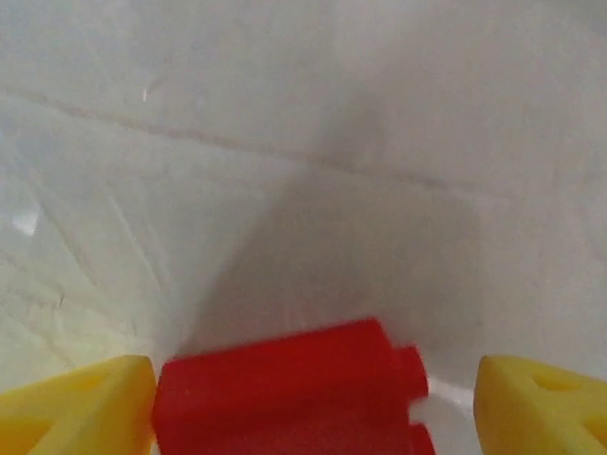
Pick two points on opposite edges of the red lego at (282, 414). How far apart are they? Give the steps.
True size ≈ 3.8 cm
Edges: (154, 414), (409, 414)
Apparent size = 409 − 154 = 255 px
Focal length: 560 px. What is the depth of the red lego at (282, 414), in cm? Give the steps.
Distance = focal length × true size / apparent size = 560 × 3.8 / 255 = 8.3 cm
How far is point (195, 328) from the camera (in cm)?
9.5
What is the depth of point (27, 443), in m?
0.071
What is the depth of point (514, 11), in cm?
8.9
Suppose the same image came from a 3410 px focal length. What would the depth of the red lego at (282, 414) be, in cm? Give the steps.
Distance = focal length × true size / apparent size = 3410 × 3.8 / 255 = 50.8 cm
